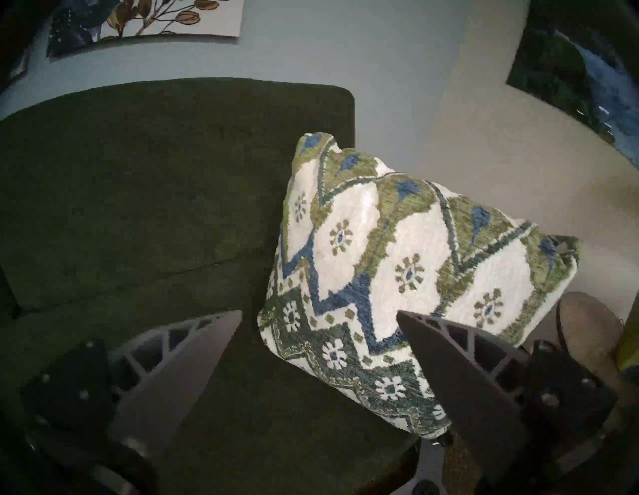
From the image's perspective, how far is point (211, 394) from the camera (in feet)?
1.283

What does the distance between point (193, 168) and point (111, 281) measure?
318 mm

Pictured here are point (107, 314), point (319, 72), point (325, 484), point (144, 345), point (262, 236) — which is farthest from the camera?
point (319, 72)

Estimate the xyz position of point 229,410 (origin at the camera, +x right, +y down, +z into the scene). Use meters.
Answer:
(-0.152, 0.274, 0.377)

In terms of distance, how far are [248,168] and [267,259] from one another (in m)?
0.249

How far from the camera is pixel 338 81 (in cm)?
95.6

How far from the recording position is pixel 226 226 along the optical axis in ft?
1.914

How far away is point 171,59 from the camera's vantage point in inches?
24.19

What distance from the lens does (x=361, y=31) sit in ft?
2.775

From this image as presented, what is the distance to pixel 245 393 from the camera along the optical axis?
0.404 metres

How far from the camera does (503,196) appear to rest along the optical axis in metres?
1.188

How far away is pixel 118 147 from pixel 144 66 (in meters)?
0.413

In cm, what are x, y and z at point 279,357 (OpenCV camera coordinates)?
(-7.8, 21.5, 46.5)

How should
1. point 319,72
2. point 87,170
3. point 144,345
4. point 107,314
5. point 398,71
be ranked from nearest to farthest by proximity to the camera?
point 144,345, point 87,170, point 107,314, point 319,72, point 398,71

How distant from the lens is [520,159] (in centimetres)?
106.1

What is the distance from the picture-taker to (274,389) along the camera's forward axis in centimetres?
41.9

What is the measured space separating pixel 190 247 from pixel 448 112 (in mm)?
1537

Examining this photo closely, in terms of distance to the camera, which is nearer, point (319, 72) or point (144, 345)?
point (144, 345)

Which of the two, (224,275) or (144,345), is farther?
(224,275)

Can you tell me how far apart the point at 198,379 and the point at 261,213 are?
0.568 metres

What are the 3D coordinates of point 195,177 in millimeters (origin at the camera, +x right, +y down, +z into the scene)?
(-270, -157, 509)

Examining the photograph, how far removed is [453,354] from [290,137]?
623 mm
